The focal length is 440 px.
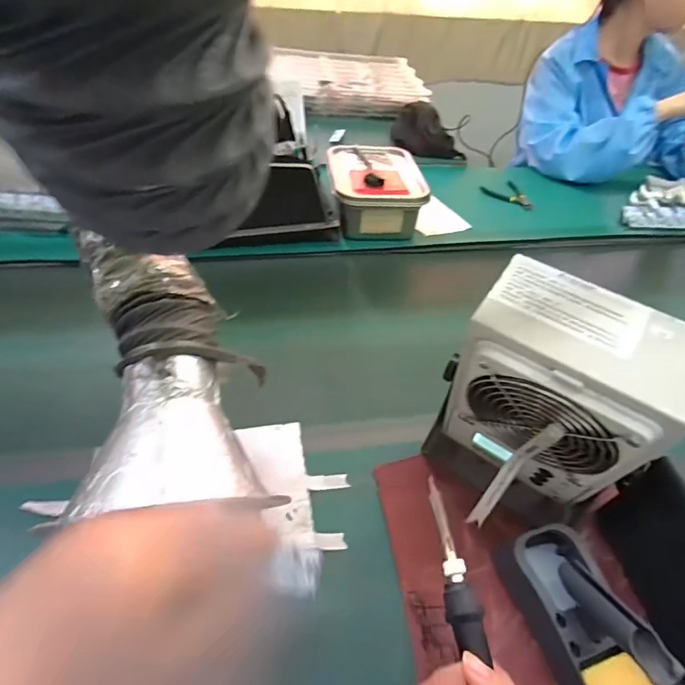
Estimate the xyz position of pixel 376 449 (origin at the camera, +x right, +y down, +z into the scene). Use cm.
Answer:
(3.9, 12.1, 50.3)

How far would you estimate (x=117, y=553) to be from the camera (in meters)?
0.171

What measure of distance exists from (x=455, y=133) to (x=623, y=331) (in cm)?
127.7

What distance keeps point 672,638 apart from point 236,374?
482mm

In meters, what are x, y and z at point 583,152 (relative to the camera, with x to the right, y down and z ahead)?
(0.565, -0.447, 1.044)

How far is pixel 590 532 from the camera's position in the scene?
0.470 meters

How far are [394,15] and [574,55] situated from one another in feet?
4.057

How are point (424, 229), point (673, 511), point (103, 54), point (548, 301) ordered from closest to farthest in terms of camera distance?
1. point (103, 54)
2. point (548, 301)
3. point (673, 511)
4. point (424, 229)

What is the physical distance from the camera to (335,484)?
46.7 cm

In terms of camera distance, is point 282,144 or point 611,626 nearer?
point 611,626

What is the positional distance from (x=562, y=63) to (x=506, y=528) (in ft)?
3.903

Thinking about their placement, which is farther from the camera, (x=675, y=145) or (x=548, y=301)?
(x=675, y=145)

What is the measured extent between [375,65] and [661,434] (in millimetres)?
1461

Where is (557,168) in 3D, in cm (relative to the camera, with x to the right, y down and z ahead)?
(52.1, -42.2, 107.9)

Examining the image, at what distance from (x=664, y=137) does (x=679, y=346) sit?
1285 millimetres

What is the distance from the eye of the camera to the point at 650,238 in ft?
2.994

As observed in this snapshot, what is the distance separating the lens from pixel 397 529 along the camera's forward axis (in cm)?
43.8

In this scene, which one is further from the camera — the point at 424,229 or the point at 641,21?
the point at 641,21

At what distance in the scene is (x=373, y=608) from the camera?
1.281 ft

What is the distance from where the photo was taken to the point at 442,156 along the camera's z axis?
3.663 feet

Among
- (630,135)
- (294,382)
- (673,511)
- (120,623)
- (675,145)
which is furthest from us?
(675,145)

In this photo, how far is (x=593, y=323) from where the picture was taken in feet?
1.010

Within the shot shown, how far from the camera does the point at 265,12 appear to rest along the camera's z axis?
1.906 meters
